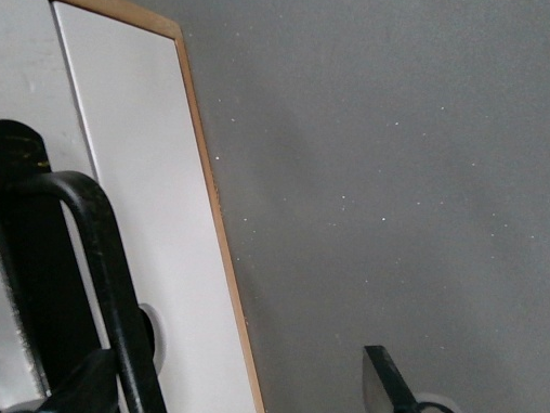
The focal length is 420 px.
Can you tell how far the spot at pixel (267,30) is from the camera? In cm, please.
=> 26.9 cm.
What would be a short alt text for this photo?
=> White panel with wood-coloured edge beside speckled grey surface
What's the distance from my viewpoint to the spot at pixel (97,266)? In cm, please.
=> 13.6 cm.
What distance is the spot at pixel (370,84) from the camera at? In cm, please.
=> 25.7 cm.
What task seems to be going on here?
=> Unclear; nothing is visibly being held
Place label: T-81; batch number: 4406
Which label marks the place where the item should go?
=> The item should go to the place labelled T-81.
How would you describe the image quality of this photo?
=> Dim and slightly grainy
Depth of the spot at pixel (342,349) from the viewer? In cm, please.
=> 29.5 cm.
